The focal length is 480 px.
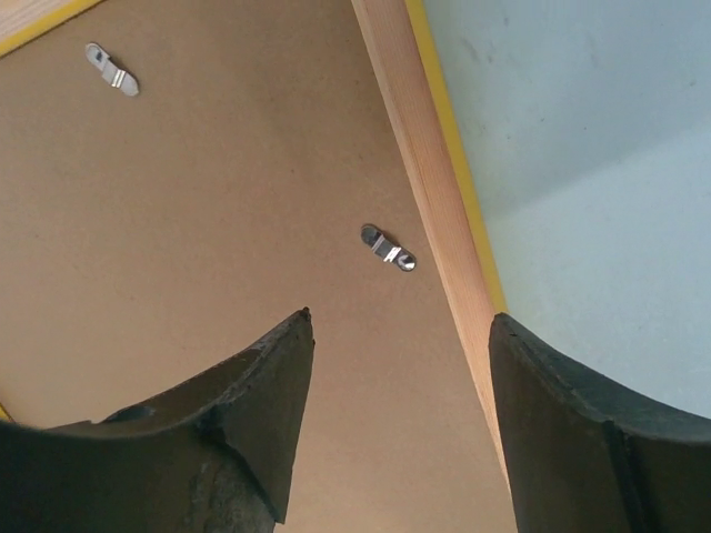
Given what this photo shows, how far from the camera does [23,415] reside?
33.2 cm

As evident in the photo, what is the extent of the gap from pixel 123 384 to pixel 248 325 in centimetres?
10.3

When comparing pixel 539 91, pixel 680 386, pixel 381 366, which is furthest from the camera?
pixel 381 366

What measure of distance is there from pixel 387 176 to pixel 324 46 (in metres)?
0.048

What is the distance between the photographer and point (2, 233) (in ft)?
0.857

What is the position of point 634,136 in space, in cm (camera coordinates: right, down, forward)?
(8.5, -4.0, 13.7)

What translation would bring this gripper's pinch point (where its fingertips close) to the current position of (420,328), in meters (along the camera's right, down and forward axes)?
(0.013, 0.008, 0.047)

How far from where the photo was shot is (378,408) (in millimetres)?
223

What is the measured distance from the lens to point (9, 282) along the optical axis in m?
0.276

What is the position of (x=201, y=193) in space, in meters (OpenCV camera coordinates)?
(-0.063, -0.030, 0.206)

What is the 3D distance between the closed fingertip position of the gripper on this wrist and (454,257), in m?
0.036

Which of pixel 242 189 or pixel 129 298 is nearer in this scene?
pixel 242 189

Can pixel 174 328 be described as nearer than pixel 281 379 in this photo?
No

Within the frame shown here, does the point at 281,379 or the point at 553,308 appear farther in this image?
the point at 553,308

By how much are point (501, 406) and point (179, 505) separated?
0.293ft

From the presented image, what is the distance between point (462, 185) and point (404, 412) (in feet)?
0.368

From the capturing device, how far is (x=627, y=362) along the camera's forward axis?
0.555 feet

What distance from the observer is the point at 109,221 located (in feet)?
0.756

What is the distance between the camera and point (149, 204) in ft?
0.714

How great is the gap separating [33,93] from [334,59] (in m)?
0.139

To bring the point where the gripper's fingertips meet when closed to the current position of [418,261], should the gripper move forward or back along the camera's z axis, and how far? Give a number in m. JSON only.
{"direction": "forward", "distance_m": 0.033}

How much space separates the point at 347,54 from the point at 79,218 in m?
0.155

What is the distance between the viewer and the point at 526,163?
0.153m

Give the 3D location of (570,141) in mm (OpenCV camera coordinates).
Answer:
(68, -40, 145)

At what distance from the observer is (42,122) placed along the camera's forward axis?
221 millimetres

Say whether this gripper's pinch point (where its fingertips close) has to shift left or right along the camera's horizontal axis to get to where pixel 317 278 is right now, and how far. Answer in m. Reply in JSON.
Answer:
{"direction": "left", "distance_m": 0.030}

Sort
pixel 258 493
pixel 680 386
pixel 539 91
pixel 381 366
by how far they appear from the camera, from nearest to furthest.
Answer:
1. pixel 258 493
2. pixel 539 91
3. pixel 680 386
4. pixel 381 366
